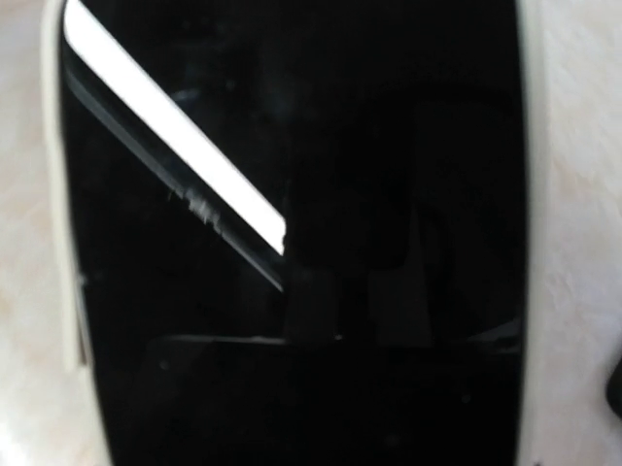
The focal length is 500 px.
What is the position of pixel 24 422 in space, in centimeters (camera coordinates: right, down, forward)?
(-13.0, 8.7, 20.2)

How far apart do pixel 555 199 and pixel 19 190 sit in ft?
0.979

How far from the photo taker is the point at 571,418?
0.774ft

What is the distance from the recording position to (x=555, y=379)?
242 millimetres

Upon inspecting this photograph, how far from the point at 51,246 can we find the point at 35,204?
25 millimetres

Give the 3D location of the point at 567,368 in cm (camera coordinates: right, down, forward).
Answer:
(14.1, 7.3, 24.4)

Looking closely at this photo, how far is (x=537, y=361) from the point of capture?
0.797 ft

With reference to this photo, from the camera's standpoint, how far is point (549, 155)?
284 mm

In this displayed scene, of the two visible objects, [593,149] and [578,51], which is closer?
[593,149]

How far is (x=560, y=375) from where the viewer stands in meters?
0.242

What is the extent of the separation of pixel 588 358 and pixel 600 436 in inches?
1.70

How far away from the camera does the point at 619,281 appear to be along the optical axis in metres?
0.265

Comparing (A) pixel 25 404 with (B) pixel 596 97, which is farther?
(B) pixel 596 97

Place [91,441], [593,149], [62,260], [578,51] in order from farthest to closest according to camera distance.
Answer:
[578,51] → [593,149] → [62,260] → [91,441]

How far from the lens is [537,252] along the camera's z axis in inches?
10.34

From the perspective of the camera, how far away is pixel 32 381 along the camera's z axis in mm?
208

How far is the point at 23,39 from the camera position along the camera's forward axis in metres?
0.261

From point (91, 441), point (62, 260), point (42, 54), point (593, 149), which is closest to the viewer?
point (91, 441)

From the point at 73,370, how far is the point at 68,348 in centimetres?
1.1

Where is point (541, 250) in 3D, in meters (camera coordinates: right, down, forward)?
(0.133, 0.010, 0.264)

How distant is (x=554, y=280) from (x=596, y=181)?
7.8 centimetres

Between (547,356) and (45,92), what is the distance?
311 millimetres

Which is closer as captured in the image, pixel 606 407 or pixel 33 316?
pixel 33 316
